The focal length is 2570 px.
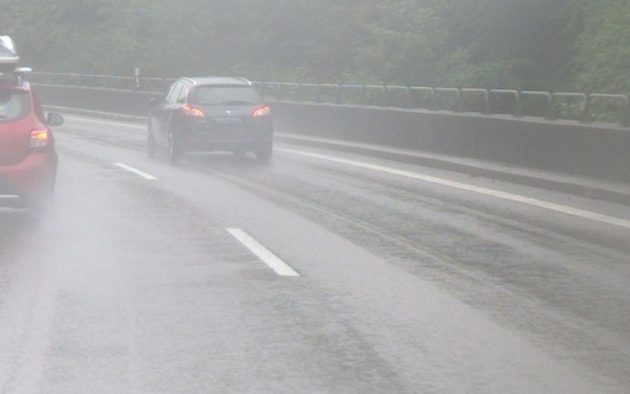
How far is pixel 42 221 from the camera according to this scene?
24.8 meters

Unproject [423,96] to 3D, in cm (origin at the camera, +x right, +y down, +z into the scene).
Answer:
(276, -255, 6571)

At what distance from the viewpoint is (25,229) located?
81.3 feet

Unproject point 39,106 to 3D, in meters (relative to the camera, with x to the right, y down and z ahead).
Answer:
(-2.69, -0.87, 25.00)

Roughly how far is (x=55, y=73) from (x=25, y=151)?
1239mm

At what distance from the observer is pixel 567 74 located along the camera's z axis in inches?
2750

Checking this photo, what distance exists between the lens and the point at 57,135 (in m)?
24.8

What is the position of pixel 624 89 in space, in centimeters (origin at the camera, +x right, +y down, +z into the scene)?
(643, -222, 5390)

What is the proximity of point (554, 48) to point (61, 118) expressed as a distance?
46841mm

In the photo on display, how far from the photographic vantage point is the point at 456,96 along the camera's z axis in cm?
6499

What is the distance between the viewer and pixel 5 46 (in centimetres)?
2498

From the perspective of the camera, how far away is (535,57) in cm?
7009

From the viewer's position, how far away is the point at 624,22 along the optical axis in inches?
2142

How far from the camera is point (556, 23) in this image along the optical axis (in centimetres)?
7128
